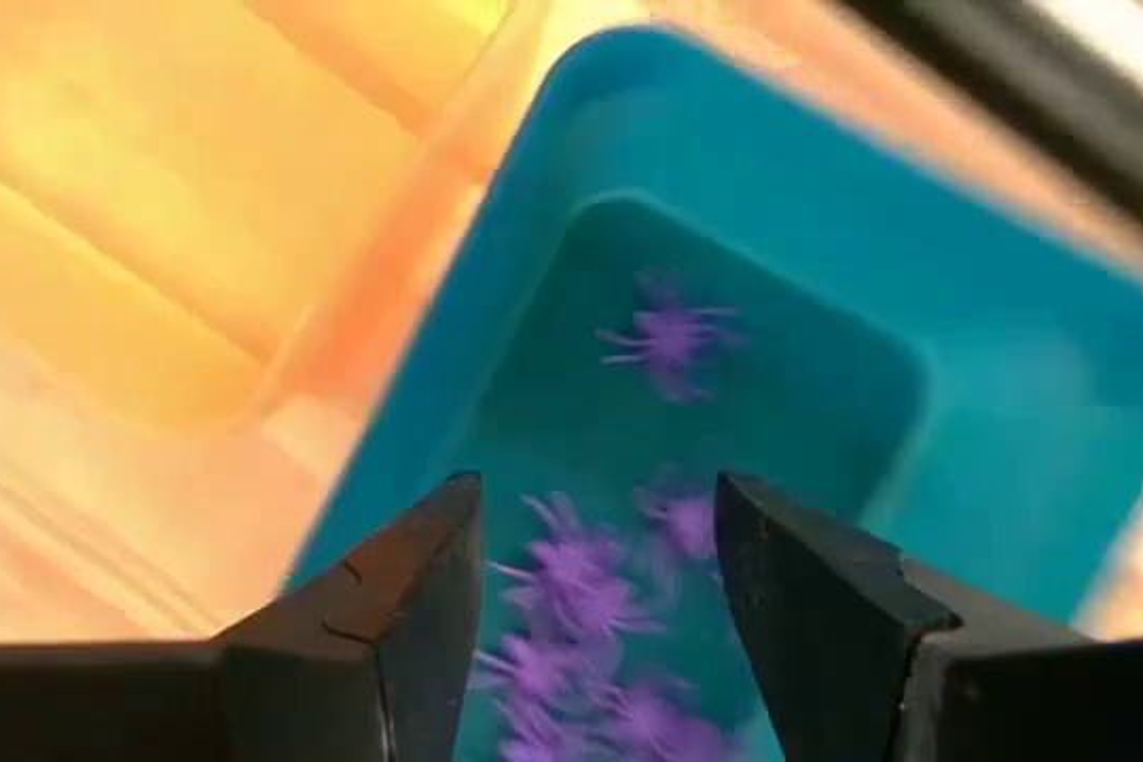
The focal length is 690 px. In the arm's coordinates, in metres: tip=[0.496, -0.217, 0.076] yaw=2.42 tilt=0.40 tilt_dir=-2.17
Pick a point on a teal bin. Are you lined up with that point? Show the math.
Teal bin: pixel (951, 390)
Going straight down, the gripper lands at: (600, 462)
Error right in the picture ≈ 0.088 m
Error up in the picture ≈ 0.019 m
Picture right, in the arm's axes = (cos(yaw), sin(yaw)) = (cos(2.42), sin(2.42)) = (-0.751, 0.661)
Picture up, in the arm's axes = (-sin(yaw), cos(yaw)) = (-0.661, -0.751)
Move = error right × picture right + error up × picture up = 0.088 × (-0.751, 0.661) + 0.019 × (-0.661, -0.751) = (-0.079, 0.044) m
New position = tip + move = (0.496, -0.217) + (-0.079, 0.044) = (0.417, -0.173) m
Distance to move = √((-0.079)² + 0.044²) = 0.090 m
Lined up (within 0.02 m)? 0.090 ≥ 0.02, so no
